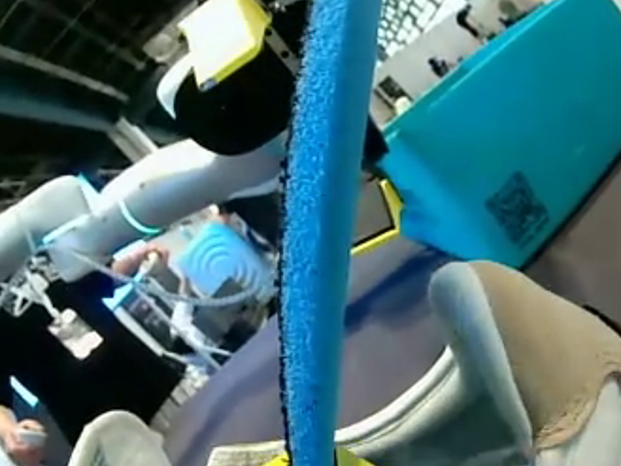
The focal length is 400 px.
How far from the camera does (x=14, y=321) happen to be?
2.509ft

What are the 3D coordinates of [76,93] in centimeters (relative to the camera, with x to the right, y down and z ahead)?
(-399.4, -259.6, 575.5)

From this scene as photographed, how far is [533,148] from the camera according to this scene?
0.888ft

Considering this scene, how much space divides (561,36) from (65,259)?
65.7cm

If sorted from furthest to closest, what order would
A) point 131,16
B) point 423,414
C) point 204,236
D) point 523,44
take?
point 131,16 > point 204,236 > point 523,44 > point 423,414

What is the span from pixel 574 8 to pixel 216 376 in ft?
3.09

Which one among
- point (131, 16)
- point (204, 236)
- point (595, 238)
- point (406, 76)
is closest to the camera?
point (595, 238)

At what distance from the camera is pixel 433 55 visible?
6780 mm

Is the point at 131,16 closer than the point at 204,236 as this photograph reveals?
No

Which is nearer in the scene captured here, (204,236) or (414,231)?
(414,231)

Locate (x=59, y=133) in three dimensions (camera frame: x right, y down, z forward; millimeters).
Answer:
(-4310, -1928, 5792)

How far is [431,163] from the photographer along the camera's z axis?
27.0 cm

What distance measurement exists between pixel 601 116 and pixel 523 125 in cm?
9.2

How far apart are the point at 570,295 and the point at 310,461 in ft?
0.72

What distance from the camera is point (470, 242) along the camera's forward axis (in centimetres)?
31.2

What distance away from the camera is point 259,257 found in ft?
10.52

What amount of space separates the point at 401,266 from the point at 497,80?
0.957ft

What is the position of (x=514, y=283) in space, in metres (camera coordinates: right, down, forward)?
(0.048, 0.011, 0.085)

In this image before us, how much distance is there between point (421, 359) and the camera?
0.29 m

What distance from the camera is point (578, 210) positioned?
27.5 centimetres

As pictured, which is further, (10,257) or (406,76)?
(406,76)

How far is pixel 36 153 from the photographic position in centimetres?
579.0

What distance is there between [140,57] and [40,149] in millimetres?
2413
